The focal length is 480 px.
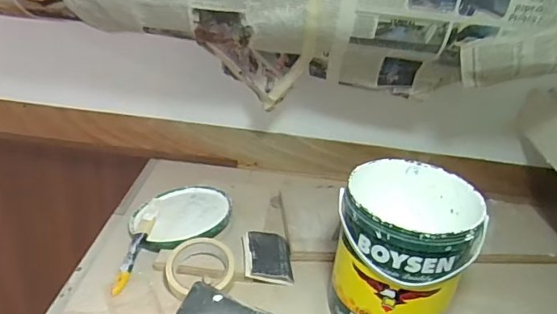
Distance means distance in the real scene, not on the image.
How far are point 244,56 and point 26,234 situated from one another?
85.6 cm

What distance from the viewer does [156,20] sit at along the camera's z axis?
61.9 centimetres

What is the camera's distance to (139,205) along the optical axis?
84.5 cm

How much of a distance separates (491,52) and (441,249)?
0.24 metres

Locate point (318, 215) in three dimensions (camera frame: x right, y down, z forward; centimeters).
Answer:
(7.0, 10.2, 83.9)

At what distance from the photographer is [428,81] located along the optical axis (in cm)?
70.9

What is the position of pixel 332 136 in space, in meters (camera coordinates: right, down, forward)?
(0.106, -0.039, 0.945)

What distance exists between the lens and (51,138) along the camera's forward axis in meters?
1.02

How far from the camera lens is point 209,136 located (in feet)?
3.12

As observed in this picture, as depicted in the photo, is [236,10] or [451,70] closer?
[236,10]

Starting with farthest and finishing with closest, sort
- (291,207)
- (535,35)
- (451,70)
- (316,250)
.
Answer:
(291,207)
(316,250)
(451,70)
(535,35)

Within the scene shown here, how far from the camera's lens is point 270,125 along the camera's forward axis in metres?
0.92

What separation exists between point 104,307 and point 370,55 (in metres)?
0.50

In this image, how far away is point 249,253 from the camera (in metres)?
0.73

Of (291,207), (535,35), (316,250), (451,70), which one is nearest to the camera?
(535,35)

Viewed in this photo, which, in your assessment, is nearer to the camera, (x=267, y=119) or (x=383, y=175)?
(x=383, y=175)

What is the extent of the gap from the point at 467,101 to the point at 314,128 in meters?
0.28

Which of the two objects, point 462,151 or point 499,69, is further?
point 462,151

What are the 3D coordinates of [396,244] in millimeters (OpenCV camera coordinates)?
(134, 100, 545)

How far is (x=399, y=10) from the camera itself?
0.56m

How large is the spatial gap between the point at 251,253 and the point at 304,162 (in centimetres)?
29.7

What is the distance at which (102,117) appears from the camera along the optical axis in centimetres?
97.0

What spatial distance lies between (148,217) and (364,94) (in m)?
0.44
